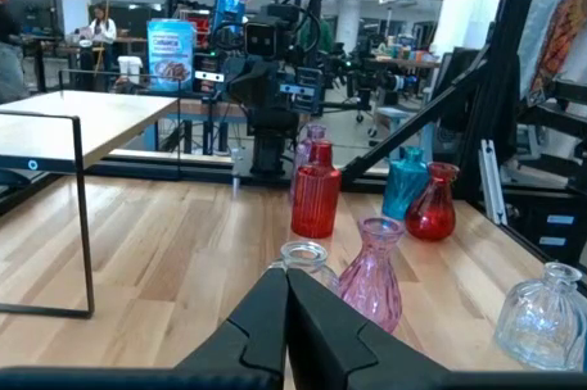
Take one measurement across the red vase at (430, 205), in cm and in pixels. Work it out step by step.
Physical span ~ 10.9 cm
Edge pixels: (429, 240), (433, 162)
Span in pixels = sqrt((433 - 429)**2 + (240 - 162)**2) = 78 px
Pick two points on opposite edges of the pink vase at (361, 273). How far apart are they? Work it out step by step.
Physical span ~ 4.2 cm
Edge pixels: (343, 273), (395, 274)
Span in pixels = sqrt((395 - 343)**2 + (274 - 273)**2) = 52 px
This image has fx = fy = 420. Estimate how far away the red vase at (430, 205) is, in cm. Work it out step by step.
Depth = focal length * physical span / span in pixels = 420 * 10.9 / 78 = 58.7 cm
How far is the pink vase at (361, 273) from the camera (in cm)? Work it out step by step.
Depth = focal length * physical span / span in pixels = 420 * 4.2 / 52 = 33.9 cm
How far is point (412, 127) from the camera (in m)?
0.721
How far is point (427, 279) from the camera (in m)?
0.482
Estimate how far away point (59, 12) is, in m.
3.343
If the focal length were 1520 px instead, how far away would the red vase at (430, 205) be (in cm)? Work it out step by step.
Depth = focal length * physical span / span in pixels = 1520 * 10.9 / 78 = 212.4 cm
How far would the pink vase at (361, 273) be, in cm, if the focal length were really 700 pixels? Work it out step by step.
Depth = focal length * physical span / span in pixels = 700 * 4.2 / 52 = 56.5 cm
